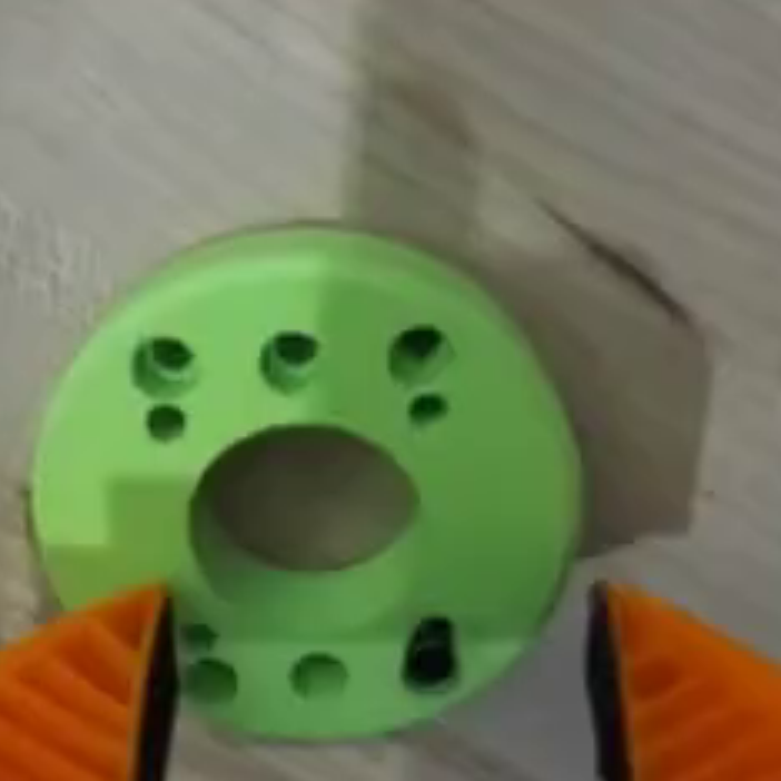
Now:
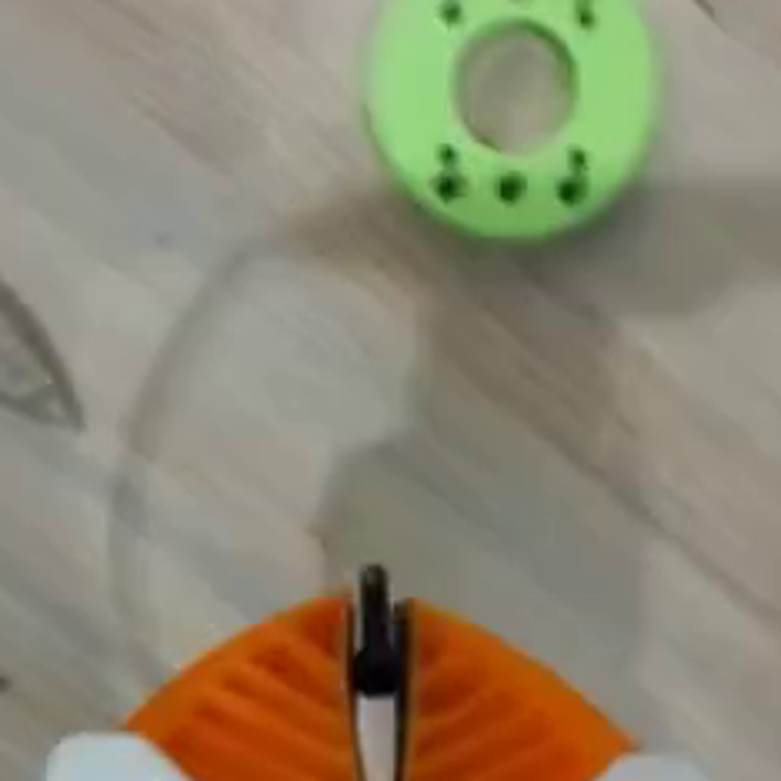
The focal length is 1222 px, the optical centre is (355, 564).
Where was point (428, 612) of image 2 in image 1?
moved
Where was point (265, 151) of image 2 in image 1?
out of view
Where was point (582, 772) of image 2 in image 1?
on the gripper
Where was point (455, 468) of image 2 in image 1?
out of view
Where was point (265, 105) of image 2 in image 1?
out of view
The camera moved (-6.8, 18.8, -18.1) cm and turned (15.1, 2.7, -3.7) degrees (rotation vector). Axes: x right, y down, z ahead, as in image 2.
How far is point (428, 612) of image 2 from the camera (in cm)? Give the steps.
Match in image 1: it moved, so can't triangulate
Depth ≈ 18.3 cm
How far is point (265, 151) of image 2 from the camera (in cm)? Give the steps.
Match in image 1: out of view, so can't triangulate
Depth ≈ 39.4 cm
